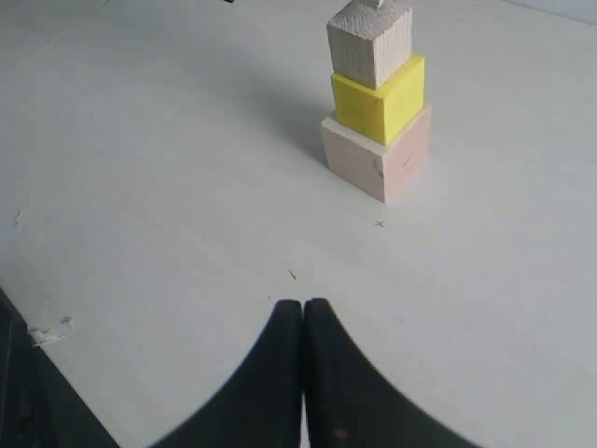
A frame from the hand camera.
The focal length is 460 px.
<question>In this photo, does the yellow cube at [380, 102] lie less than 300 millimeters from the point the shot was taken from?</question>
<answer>no</answer>
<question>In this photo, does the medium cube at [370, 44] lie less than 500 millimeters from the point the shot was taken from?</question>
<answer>yes</answer>
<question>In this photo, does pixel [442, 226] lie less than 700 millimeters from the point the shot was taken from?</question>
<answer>yes</answer>
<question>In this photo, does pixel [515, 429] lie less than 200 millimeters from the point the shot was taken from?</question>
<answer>no</answer>
